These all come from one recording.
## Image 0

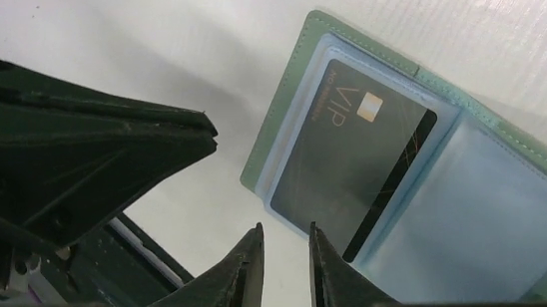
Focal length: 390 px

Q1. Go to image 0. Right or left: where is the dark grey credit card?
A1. right

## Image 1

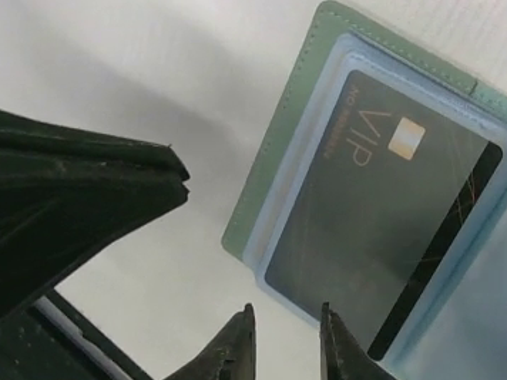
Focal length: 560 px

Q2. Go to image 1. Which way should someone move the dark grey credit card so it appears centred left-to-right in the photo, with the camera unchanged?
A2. left

